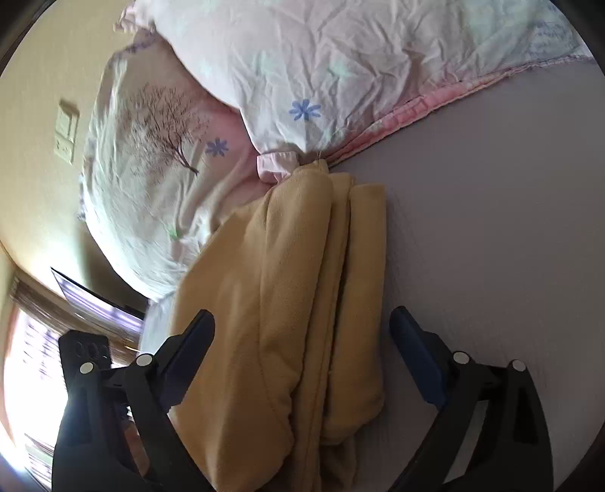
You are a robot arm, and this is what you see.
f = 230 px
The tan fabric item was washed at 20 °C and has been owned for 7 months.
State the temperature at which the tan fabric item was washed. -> It was washed at 20 °C.
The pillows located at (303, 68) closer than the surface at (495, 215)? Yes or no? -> no
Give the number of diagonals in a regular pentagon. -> Five diagonals
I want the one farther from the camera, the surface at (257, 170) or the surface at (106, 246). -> the surface at (106, 246)
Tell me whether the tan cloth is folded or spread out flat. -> The tan cloth is folded.
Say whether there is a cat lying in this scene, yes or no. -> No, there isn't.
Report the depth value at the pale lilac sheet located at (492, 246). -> 0.092 m
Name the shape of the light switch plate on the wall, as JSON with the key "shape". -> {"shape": "rectangular"}
